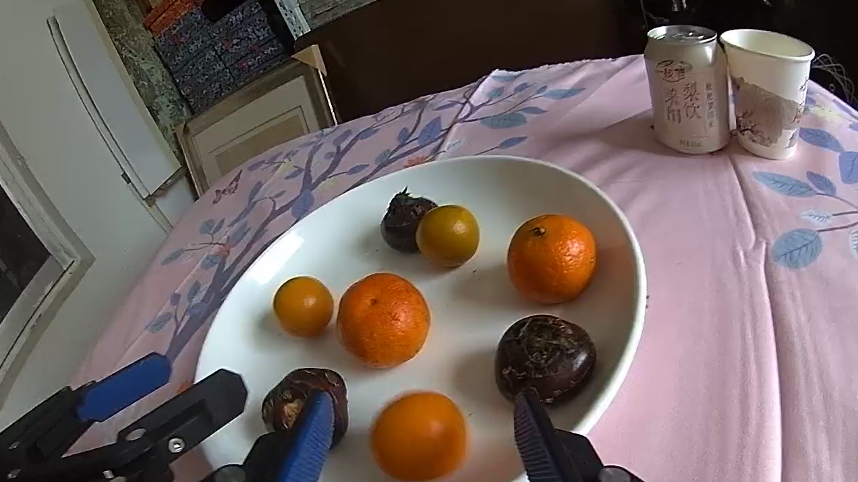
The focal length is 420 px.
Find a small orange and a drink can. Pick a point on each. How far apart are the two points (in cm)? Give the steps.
Small orange: at (419, 437), depth ≈ 14.7 cm
Drink can: at (686, 89), depth ≈ 21.8 cm
Gap across the image ≈ 26.3 cm
Depth gap = 21.8 - 14.7 = 7.1 cm
Straight-line distance = sqrt(gap across the image^2 + depth gap^2) = sqrt(26.3^2 + 7.1^2) = 27.2 cm
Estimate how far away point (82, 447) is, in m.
0.27
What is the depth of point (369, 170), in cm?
41.2
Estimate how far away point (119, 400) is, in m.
0.17
